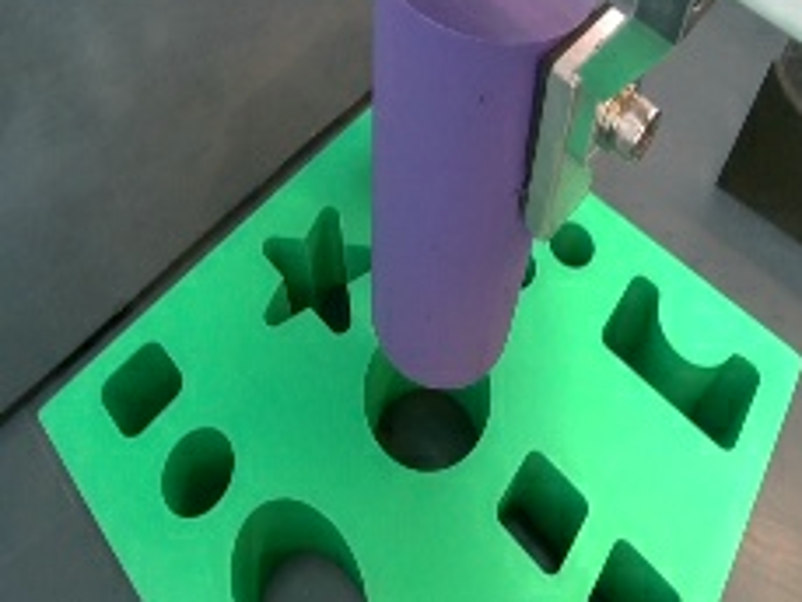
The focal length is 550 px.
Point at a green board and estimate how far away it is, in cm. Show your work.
Position in the image: (632, 418)
Opposite edges: (121, 340), (730, 561)
Size in pixels = sqrt((730 - 121)^2 + (561 - 340)^2) = 648 px
Physical size ≈ 25.1 cm
Distance from the camera = focal length * physical size / size in pixels = 550 * 25.1 / 648 = 21.3 cm
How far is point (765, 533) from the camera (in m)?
0.25
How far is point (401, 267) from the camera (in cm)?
16.7
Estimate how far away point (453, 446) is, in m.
0.27
